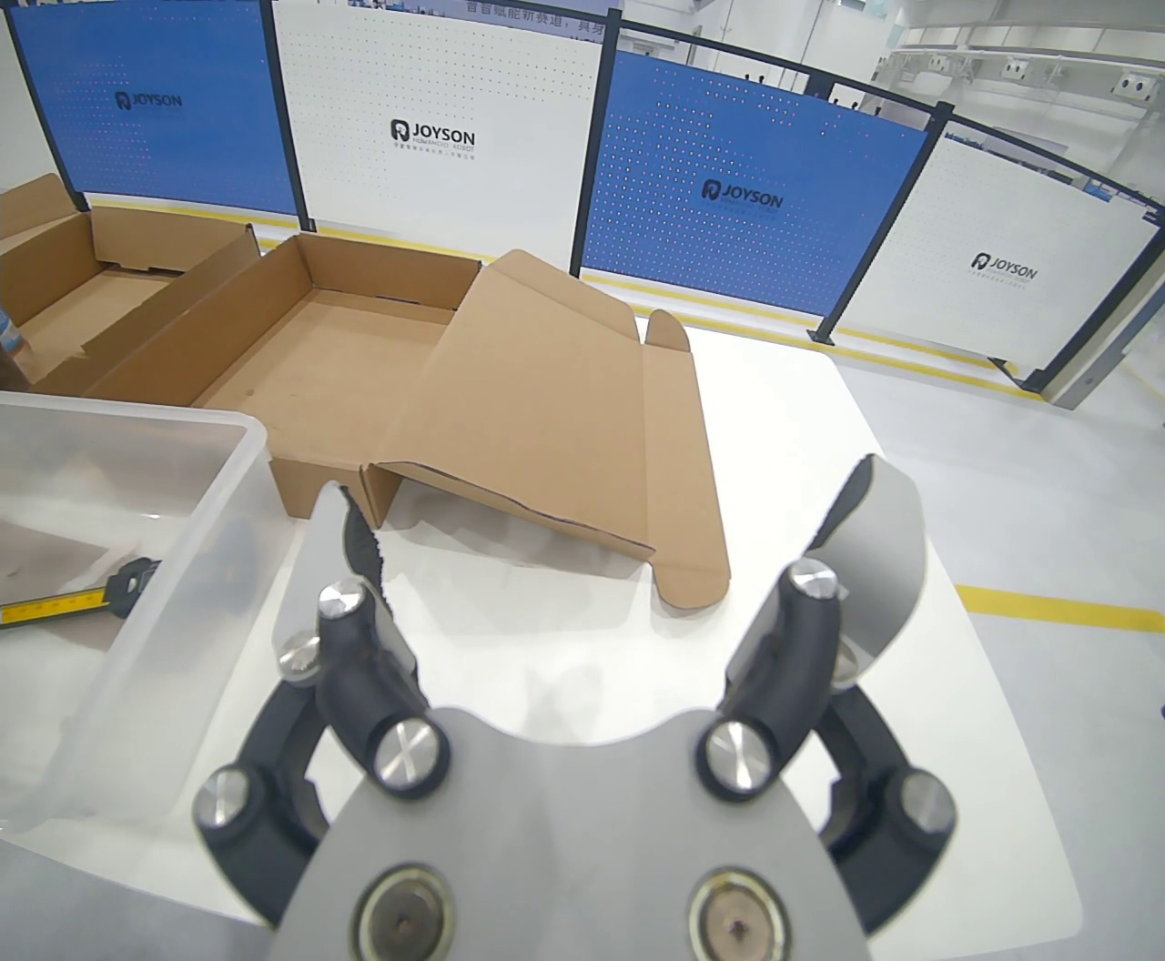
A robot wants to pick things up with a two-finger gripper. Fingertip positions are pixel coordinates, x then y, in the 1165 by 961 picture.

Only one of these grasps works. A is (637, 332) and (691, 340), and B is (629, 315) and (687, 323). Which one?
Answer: A

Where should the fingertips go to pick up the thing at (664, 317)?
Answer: [[630, 330], [695, 339]]

